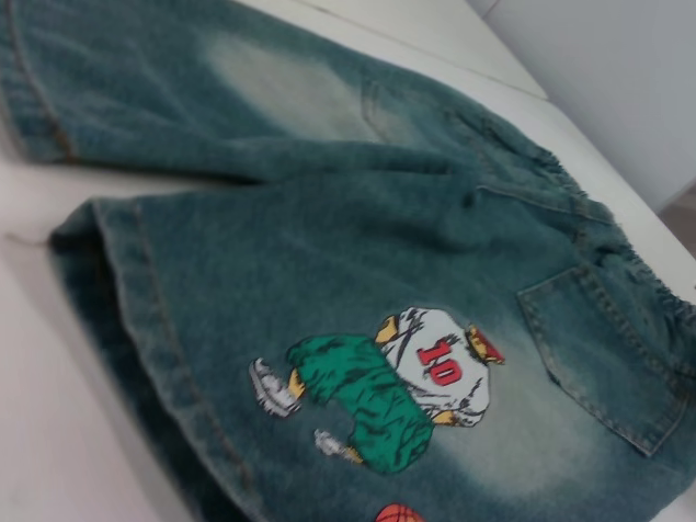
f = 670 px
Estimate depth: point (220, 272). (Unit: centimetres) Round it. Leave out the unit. 25
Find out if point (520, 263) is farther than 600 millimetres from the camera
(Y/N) N
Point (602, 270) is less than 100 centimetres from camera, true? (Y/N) Y
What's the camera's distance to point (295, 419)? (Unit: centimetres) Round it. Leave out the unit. 22
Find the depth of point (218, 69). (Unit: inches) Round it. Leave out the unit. 15
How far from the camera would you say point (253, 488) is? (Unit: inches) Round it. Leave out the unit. 8
